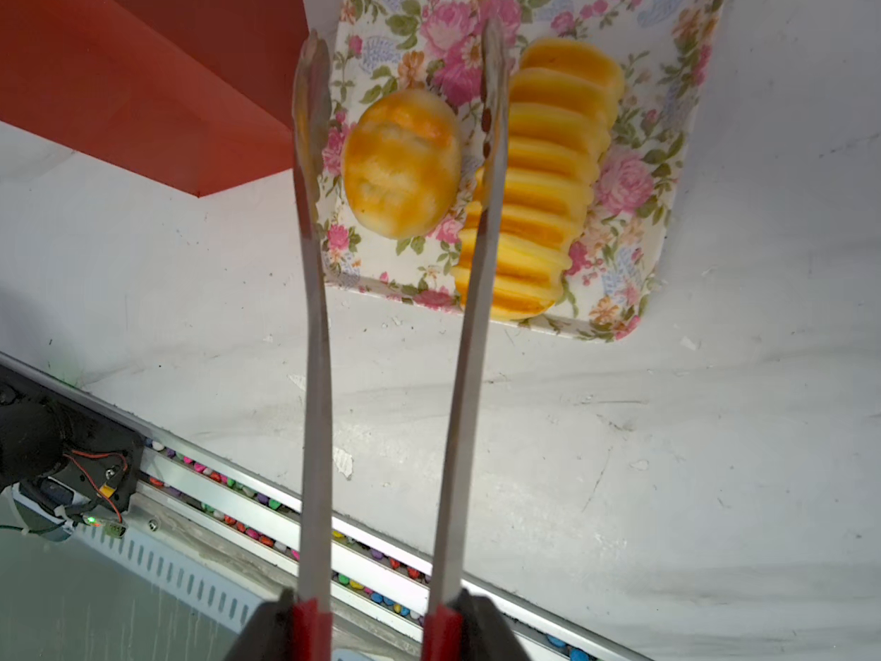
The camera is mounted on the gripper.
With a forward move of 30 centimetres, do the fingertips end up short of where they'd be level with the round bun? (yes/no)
no
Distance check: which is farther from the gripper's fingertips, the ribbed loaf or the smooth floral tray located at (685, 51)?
the smooth floral tray
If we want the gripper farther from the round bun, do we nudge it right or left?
left
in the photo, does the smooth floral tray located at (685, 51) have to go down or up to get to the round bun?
down
